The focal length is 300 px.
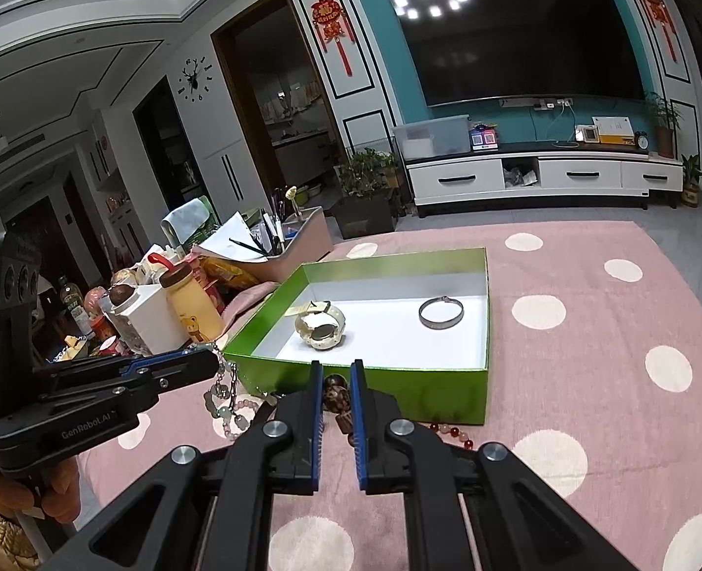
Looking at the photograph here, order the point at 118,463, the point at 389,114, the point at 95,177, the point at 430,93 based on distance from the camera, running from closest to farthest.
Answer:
the point at 118,463 → the point at 430,93 → the point at 389,114 → the point at 95,177

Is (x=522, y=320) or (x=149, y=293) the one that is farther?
(x=149, y=293)

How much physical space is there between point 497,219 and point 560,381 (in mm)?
1641

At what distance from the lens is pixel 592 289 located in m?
0.318

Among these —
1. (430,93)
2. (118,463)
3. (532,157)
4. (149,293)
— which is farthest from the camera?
(430,93)

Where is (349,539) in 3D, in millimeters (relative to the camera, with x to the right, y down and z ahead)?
(1, 195, 172)

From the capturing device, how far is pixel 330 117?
207.3 cm

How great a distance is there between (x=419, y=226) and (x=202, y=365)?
1.828 metres

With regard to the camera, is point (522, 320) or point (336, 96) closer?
point (522, 320)

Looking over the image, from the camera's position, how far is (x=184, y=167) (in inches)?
140.97

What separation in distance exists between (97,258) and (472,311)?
5.260 metres

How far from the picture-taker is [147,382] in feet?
0.410

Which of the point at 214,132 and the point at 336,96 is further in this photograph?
the point at 214,132

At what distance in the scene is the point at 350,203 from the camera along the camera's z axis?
1.917 meters

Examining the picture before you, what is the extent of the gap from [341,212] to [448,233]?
1477 millimetres

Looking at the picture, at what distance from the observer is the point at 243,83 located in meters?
2.290

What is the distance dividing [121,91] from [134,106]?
328 mm

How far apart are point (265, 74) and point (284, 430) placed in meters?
4.767

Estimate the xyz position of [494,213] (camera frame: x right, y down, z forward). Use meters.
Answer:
(0.908, -0.454, 1.721)

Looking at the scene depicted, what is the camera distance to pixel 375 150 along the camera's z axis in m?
2.097

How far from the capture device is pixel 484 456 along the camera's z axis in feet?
0.201

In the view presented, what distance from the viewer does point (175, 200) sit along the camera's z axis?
3.483 meters

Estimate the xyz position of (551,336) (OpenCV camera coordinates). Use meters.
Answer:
(0.229, 0.056, 0.286)
